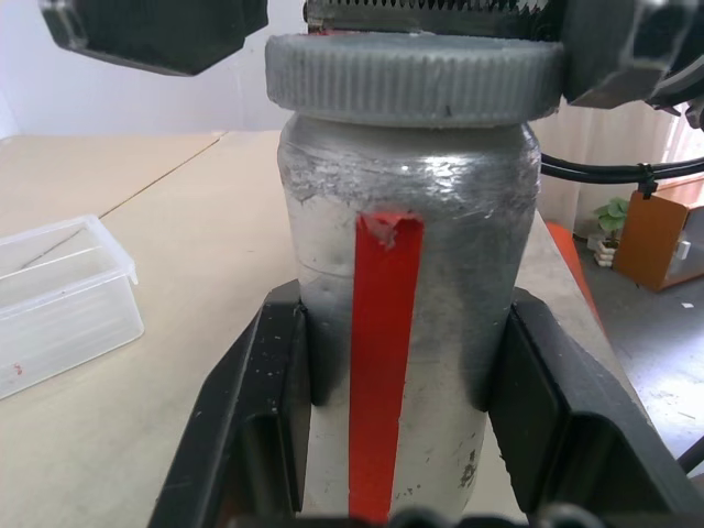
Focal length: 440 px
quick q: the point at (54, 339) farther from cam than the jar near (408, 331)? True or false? true
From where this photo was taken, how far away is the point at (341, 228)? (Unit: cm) roughly 6.5 cm
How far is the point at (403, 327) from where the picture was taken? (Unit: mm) roughly 67 mm
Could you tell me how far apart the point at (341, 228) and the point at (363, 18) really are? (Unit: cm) roughly 3.2 cm
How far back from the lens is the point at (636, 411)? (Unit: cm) roughly 6.2 cm
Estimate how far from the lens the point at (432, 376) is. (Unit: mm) roughly 74 mm
